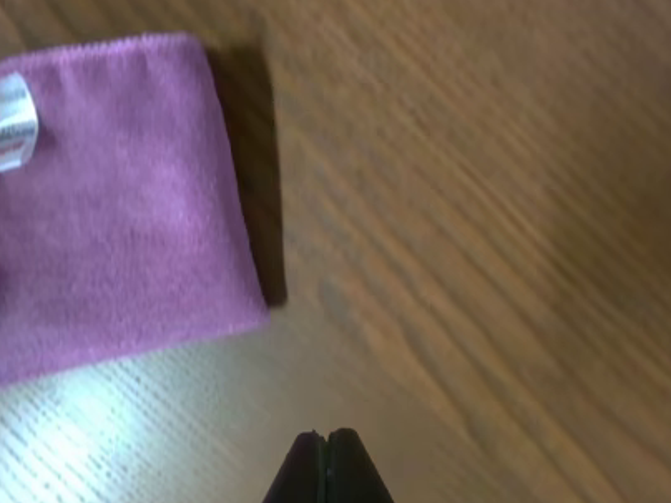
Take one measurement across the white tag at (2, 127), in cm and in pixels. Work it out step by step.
Real size ≈ 3.2 cm
Edge pixels: (0, 81), (5, 170)
Size in the image = √((5 - 0)² + (170 - 81)²) = 89 px
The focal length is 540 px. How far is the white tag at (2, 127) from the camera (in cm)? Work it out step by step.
Depth = focal length × real size / size in the image = 540 × 3.2 / 89 = 19.4 cm
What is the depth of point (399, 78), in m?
0.234
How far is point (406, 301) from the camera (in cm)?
24.3
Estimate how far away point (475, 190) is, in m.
0.237
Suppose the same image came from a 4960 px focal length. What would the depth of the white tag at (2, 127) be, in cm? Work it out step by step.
Depth = focal length × real size / size in the image = 4960 × 3.2 / 89 = 178.3 cm
